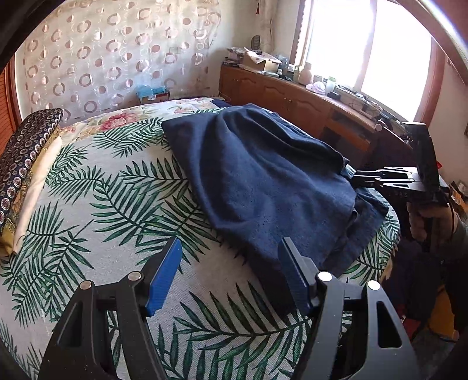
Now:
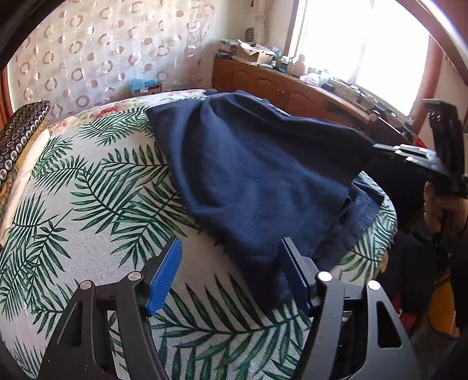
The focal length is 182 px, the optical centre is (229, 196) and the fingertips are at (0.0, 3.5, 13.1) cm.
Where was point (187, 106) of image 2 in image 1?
[202, 121]
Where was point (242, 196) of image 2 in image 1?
[260, 212]
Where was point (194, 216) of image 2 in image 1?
[215, 230]
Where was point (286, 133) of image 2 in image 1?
[299, 151]
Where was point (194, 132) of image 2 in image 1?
[212, 147]
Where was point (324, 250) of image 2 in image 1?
[333, 260]
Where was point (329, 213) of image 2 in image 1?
[337, 226]
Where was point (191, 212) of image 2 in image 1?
[213, 226]
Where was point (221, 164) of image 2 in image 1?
[239, 181]
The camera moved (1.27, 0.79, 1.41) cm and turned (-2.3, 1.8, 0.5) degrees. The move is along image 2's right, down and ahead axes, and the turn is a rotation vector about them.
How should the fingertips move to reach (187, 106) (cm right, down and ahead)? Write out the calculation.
Same point in image 1: (202, 121)
Lens distortion: too large to triangulate
Depth ≈ 23.4 cm
Right of the camera ≈ -6.0 cm
Down from the camera ≈ -13.0 cm
Offset = (right, down, depth) - fingertips = (-6.0, -13.0, 23.4) - (0.0, 3.5, 13.1) = (-6.0, -16.5, 10.3) cm
If I closed now, would that point be between the fingertips? no
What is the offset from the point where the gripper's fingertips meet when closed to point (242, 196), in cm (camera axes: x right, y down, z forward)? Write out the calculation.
Same point in image 1: (260, 212)
Lens distortion: small
Without the rotation = (260, 212) rotated by (2.3, -1.8, -0.5) degrees = (254, 204)
Parallax in x = 254 - 242 = 12 px
Pixels from centre = 254 - 229 = 25 px
Depth = (focal length * move right - pixels from centre * move ahead) / parallax = (182 * 1.27 - 25 * 1.41) / 12 = (231.14 - 35.25) / 12 = 195.89 / 12 = 16.3 cm
Right of the camera = (x - centre x) * depth / focal length = (242 - 229) * 16.3 / 182 = 1.2 cm
Down from the camera = (y - centre y) * depth / focal length = (196 - 196) * 16.3 / 182 = 0.0 cm
Offset = (right, down, depth) - fingertips = (1.2, 0.0, 16.3) - (0.0, 3.5, 13.1) = (1.2, -3.5, 3.2) cm
If I closed now, would that point be between the fingertips? no
